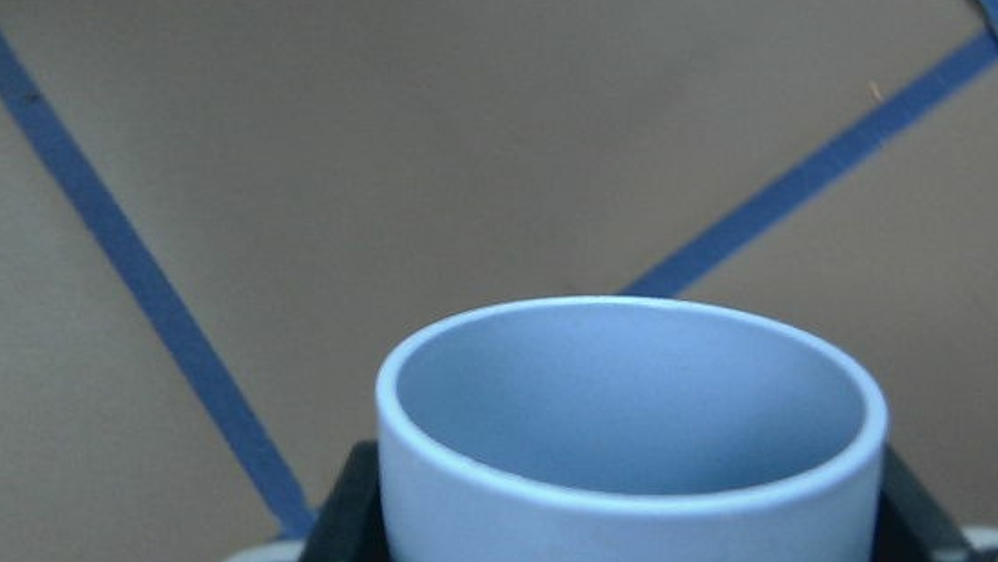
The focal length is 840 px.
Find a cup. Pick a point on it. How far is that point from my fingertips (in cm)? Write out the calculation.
Where the fingertips would meet: pixel (613, 469), depth: about 16.0 cm
Cup: pixel (580, 445), depth: about 17.3 cm
Forward = object depth - fingertip depth = 17.3 - 16.0 = 1.3 cm
Right of the fingertips: about -0.6 cm
Down from the fingertips: about 0.0 cm
Straight-line distance = sqrt(forward^2 + right^2 + down^2) = sqrt(1.3^2 + (-0.6)^2 + 0.0^2) = 1.4 cm
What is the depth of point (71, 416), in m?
0.22
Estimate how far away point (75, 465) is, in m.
0.22
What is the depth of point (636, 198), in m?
0.24
